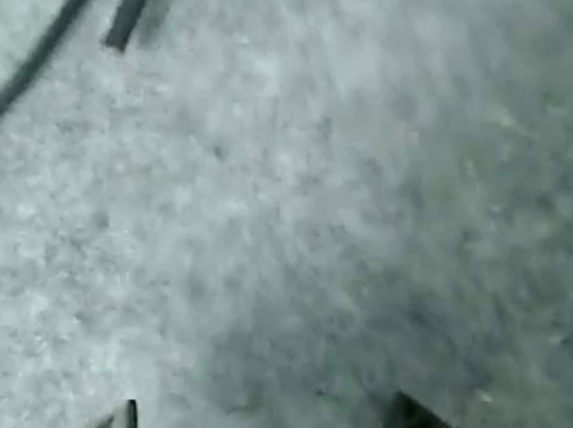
What's the length of the vector from the spot at (8, 352) to the spot at (427, 188)?
a: 87 mm
b: 41 mm
c: 186 mm
a
Find the distance between the spot at (50, 50) and the camera.
a: 531 mm
b: 296 mm
c: 165 mm
c
the depth at the spot at (543, 412)?
a: 619 mm
b: 289 mm
c: 135 mm
c
Estimate how far the spot at (429, 245) lies from the spot at (543, 412) in the physical scene.
a: 34 mm
b: 16 mm
a
Find the depth of the spot at (8, 352).
a: 156 mm
b: 98 mm
a
Camera distance of the spot at (429, 245)?
a: 97 mm
b: 144 mm
c: 215 mm
b
How far away from the viewer does the spot at (298, 136) sit?
a: 77 mm
b: 153 mm
c: 39 mm
d: 303 mm
b
